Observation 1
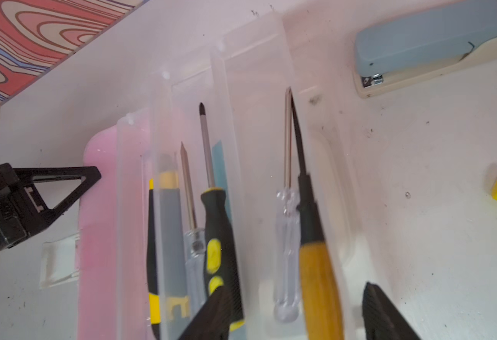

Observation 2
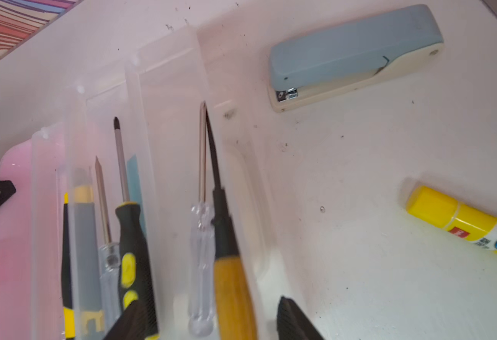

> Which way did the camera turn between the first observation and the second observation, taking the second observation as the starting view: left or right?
left
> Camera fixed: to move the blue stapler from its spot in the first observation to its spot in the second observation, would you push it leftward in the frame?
yes
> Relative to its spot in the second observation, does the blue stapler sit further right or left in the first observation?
right
